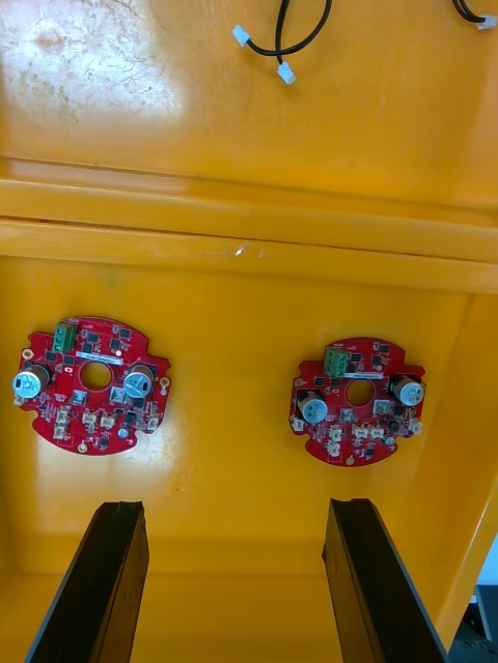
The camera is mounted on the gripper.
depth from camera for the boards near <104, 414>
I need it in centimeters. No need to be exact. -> About 26 centimeters
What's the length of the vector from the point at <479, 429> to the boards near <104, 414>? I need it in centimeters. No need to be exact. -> About 23 centimeters
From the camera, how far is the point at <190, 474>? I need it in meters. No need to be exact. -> About 0.29 meters
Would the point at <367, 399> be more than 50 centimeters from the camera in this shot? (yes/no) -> No
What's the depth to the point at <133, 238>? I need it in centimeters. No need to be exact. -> About 17 centimeters
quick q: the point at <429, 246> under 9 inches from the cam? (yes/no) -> Yes
